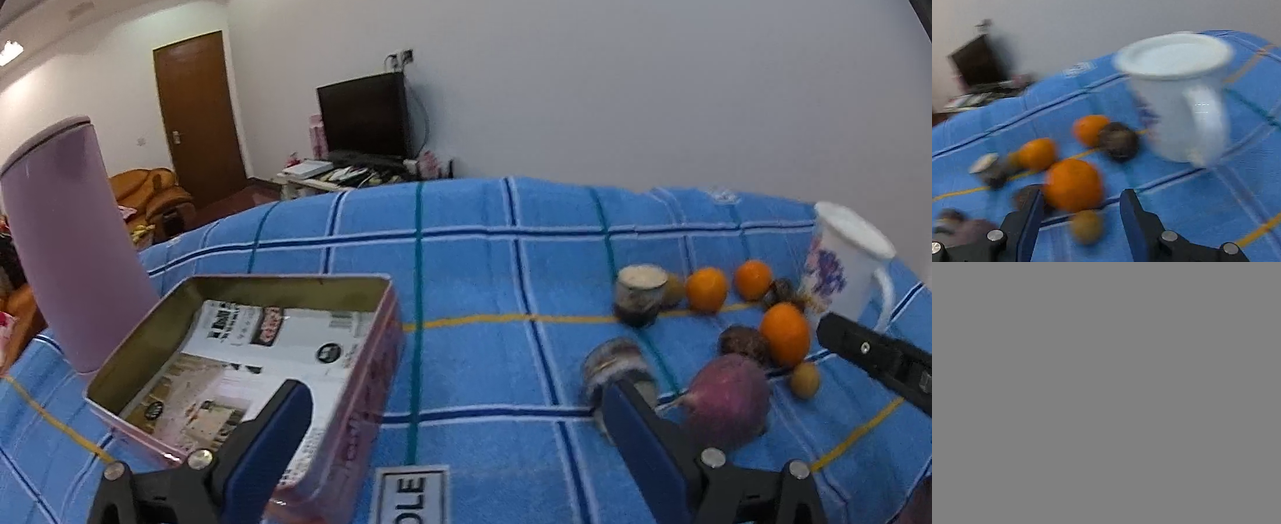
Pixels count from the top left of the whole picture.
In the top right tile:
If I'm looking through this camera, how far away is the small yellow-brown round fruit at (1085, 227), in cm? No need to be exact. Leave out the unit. 15
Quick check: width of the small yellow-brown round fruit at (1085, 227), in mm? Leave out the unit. 26
